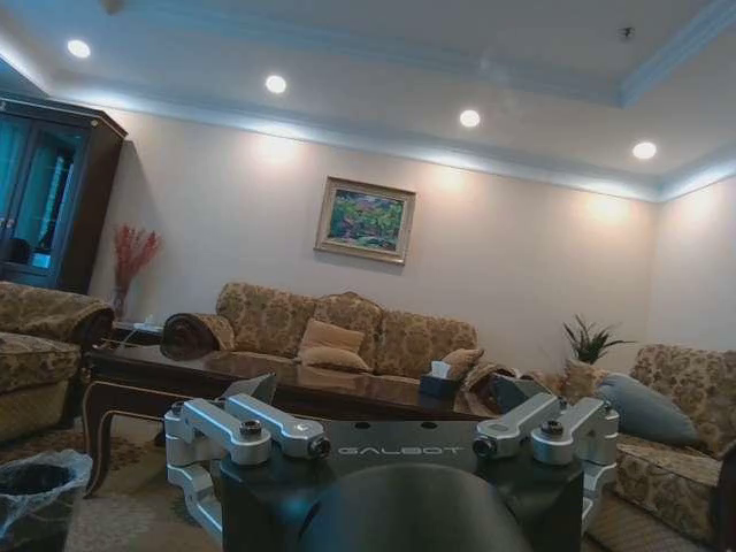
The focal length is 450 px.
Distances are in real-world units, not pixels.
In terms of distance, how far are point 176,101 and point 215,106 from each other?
1.144 ft

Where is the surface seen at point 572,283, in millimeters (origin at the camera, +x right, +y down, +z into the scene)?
(1836, 36, 3925)

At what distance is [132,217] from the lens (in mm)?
3820

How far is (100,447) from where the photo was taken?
159.9 centimetres

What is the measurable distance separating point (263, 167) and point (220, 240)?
0.747m

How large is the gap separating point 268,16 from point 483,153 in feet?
6.896

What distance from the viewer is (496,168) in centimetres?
401.2

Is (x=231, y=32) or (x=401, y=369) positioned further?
(x=401, y=369)

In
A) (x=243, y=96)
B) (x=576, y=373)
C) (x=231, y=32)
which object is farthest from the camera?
(x=243, y=96)

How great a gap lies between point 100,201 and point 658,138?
446.7 centimetres

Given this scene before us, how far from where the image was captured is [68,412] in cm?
225.7

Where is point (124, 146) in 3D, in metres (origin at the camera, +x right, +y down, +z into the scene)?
(-2.070, -1.158, 3.894)

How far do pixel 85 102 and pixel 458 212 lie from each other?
11.190ft

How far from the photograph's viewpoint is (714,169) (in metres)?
3.474

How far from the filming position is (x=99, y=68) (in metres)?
3.736

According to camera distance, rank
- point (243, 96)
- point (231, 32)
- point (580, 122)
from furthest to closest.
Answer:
point (243, 96), point (580, 122), point (231, 32)

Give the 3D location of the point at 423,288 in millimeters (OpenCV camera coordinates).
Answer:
(526, 75, 3869)

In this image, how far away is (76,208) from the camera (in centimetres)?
342.4

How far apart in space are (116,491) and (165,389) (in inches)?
17.93

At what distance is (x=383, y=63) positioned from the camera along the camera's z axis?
302.8 cm

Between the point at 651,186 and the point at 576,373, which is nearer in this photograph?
the point at 576,373

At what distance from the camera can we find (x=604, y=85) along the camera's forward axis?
3.028 metres

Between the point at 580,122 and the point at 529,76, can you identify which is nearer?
the point at 529,76
